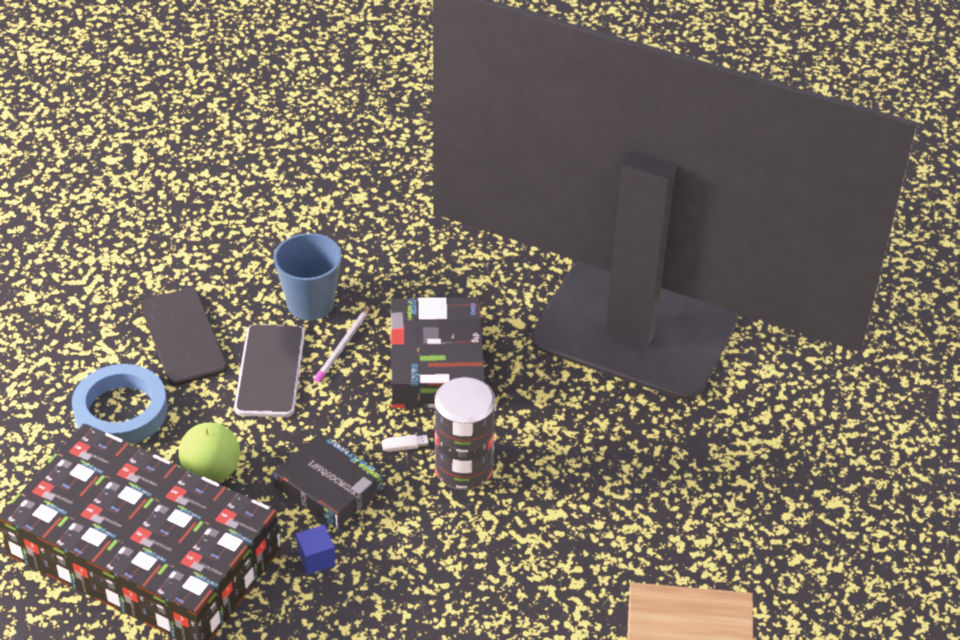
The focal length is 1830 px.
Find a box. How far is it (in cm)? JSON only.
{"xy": [141, 534], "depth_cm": 191.7}
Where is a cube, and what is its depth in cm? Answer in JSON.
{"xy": [315, 549], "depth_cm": 195.5}
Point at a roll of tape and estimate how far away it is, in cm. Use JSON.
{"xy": [122, 380], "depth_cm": 214.7}
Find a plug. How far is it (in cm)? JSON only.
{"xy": [404, 442], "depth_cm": 209.3}
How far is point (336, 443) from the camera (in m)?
2.067
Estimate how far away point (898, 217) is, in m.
2.389
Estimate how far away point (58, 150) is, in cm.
245.2
